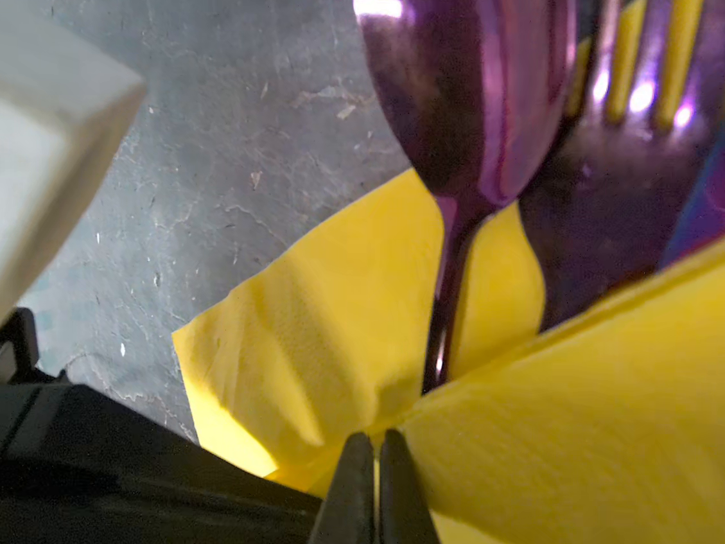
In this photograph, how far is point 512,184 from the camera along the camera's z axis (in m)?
0.067

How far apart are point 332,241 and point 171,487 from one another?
58 mm

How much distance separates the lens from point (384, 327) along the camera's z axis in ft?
0.316

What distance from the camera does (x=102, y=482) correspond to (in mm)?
90

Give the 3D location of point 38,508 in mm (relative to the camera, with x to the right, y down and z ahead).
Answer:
(-55, 37, 80)

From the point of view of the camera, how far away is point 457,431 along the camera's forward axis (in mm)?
80

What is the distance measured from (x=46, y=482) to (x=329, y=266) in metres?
0.066

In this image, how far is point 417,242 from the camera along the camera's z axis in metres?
0.086

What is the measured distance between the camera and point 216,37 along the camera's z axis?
0.128 metres

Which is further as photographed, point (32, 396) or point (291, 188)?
point (291, 188)

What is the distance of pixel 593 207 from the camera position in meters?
0.061

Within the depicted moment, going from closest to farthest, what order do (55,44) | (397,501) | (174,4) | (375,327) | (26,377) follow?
(55,44) → (397,501) → (375,327) → (26,377) → (174,4)

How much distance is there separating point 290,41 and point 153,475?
9.7cm

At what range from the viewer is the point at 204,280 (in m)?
0.163

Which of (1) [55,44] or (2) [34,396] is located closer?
(1) [55,44]

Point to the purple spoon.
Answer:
(459, 35)

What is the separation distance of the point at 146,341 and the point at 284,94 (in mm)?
153

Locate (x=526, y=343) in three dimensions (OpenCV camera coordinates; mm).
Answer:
(27, 11, 72)
